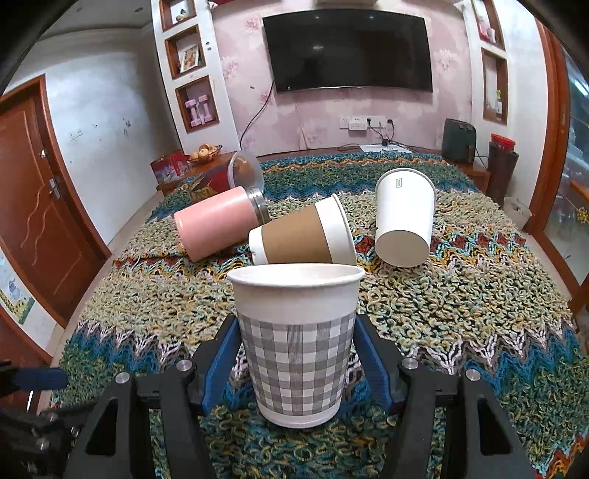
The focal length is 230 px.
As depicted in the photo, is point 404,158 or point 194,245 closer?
point 194,245

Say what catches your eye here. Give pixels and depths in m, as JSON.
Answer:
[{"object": "pink tumbler", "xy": [217, 228], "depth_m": 0.233}, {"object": "brown-sleeved paper cup", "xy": [302, 236], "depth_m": 0.177}, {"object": "plain white paper cup", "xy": [403, 217], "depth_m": 0.178}, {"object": "checked paper cup", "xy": [300, 346], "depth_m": 0.088}]

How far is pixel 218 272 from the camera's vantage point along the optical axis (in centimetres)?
24.3

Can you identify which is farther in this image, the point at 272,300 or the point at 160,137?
the point at 160,137

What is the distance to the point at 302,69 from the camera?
1.061 metres

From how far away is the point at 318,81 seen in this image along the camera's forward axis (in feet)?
3.637

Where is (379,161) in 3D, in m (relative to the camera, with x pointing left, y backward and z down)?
(-0.172, -0.424, -0.208)

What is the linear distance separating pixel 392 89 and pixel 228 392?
172.7cm

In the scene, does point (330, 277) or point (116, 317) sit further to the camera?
point (116, 317)

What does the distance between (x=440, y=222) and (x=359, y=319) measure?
0.722ft

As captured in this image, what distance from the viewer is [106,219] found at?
5.293ft

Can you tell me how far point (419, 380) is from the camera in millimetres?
63

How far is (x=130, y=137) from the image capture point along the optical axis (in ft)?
5.628

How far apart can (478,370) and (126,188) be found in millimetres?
2724

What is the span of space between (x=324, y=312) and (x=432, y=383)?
0.165 feet

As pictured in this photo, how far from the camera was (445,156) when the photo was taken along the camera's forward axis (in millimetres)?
1218

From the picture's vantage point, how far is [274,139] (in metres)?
1.465

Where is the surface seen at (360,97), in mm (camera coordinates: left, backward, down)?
(-419, -1195, -1087)
